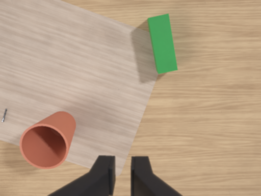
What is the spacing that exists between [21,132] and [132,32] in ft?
0.84

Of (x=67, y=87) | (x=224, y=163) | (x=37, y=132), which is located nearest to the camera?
(x=37, y=132)

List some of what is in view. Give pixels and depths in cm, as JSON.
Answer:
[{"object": "cup", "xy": [48, 140], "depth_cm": 40.8}, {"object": "block", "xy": [162, 43], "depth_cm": 35.9}, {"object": "bolt", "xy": [4, 115], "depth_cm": 42.6}]

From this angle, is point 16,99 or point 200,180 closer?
point 16,99

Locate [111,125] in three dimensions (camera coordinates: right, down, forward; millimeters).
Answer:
(-33, 48, 431)

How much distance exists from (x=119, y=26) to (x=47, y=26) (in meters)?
0.11

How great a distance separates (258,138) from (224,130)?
0.201ft

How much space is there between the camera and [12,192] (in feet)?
1.53

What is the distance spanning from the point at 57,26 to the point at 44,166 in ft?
0.69

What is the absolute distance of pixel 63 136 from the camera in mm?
340

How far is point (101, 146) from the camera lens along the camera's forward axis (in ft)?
1.45

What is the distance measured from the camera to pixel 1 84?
41.6 centimetres

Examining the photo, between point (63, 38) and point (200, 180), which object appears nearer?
point (63, 38)

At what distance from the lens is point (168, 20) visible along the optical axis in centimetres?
35.2

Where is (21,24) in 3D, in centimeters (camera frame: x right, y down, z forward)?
(-17.0, -11.5, 39.2)

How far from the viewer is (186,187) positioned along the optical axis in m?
0.46

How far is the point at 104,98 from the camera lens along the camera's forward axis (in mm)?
419

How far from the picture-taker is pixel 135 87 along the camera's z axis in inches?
16.28
